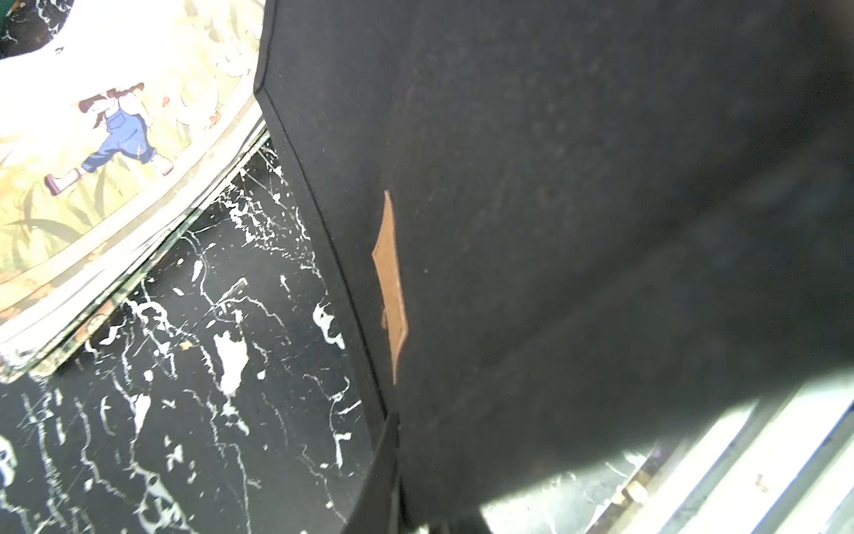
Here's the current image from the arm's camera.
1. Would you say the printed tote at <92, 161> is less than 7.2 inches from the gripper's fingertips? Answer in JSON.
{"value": false}
